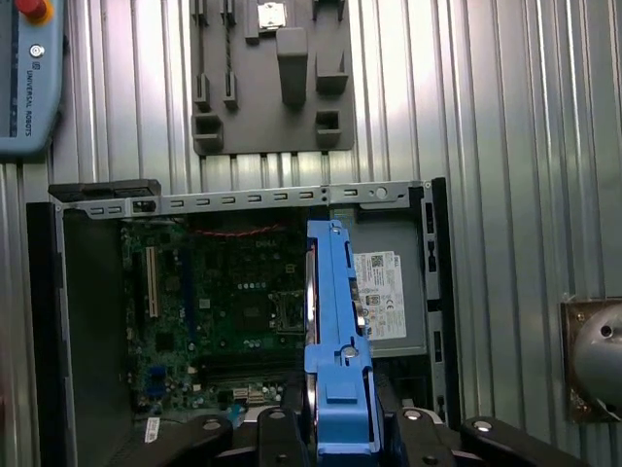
Q: Say how far the teach pendant at [29, 78] is from the motherboard at [243, 291]. [cm] Roughly is fine. Say it as you would aloud.
A: Thirty-seven centimetres
Q: Tell me the distance from the camera to the motherboard at [243, 291]. [cm] Roughly is fine. Say it as you would aloud.
A: Forty-eight centimetres
Q: the depth at the disk at [340, 331]? [cm] Roughly is fine. Say it as you would aloud.
A: Sixteen centimetres
